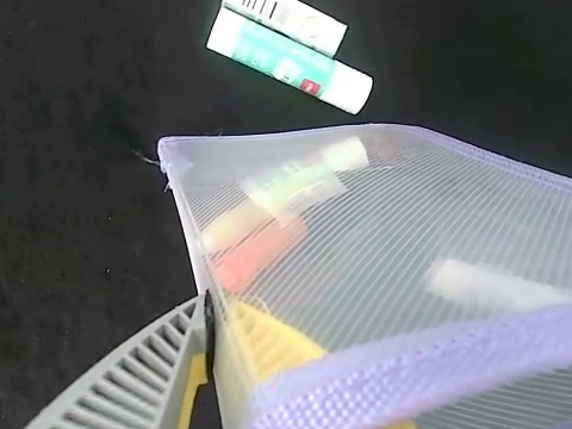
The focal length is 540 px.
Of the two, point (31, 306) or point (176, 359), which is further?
point (31, 306)

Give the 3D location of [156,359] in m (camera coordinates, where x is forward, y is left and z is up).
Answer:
(0.108, 0.026, -0.029)

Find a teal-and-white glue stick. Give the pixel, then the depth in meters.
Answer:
(288,61), 0.289 meters

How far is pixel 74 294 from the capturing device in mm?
268

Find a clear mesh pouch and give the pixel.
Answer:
(404,265)

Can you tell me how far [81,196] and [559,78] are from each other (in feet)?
0.86

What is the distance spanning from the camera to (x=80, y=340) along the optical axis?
0.890 ft

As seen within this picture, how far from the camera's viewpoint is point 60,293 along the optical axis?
0.27m

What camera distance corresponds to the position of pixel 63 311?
268mm

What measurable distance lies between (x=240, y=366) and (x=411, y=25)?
9.43 inches

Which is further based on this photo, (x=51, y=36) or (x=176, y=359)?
(x=51, y=36)

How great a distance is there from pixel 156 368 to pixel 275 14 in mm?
224

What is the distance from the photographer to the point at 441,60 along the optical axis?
294mm

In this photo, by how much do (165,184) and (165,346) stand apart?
171 millimetres

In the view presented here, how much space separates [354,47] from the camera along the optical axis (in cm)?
29.0

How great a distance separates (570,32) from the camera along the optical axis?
303 mm

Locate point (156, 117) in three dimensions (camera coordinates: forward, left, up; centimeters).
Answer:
(27.0, 6.5, 4.8)

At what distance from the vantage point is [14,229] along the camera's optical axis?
0.26 m
